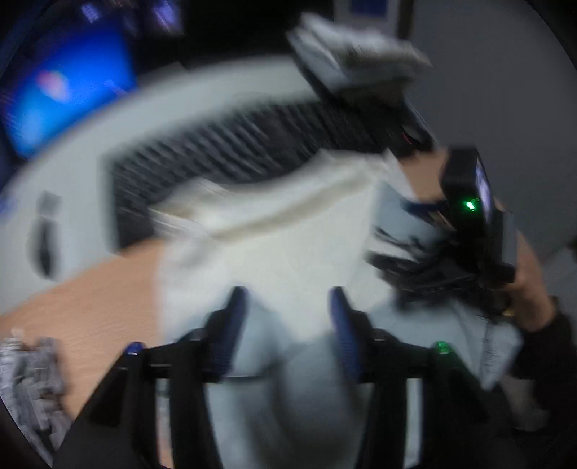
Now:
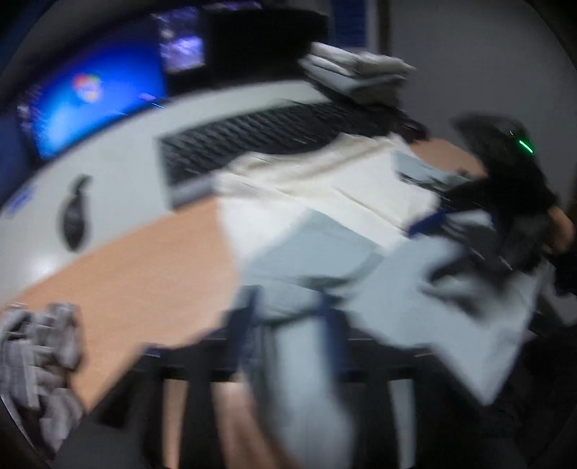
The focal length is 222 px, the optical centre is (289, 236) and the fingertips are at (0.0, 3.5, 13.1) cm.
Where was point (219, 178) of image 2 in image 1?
[161, 219]
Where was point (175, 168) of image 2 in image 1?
[123, 200]
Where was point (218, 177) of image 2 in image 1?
[160, 217]
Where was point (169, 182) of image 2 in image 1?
[118, 218]
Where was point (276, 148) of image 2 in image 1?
[233, 173]
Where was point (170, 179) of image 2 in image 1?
[118, 214]
